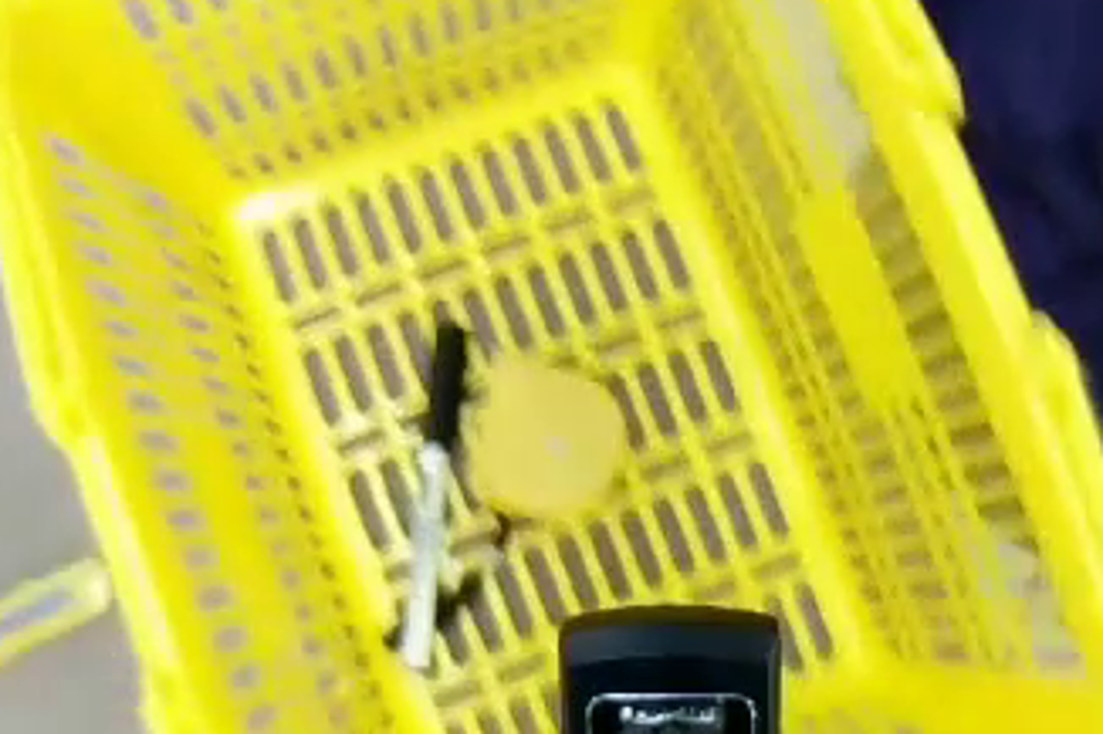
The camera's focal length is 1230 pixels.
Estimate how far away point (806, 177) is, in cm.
39.3
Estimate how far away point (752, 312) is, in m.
0.48
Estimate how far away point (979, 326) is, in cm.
33.4
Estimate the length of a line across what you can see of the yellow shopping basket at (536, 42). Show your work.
Actual size ≈ 25.5 cm
Edges: (113, 574), (1002, 256)
Apparent size = √((1002 − 113)² + (574 − 256)²) = 944 px
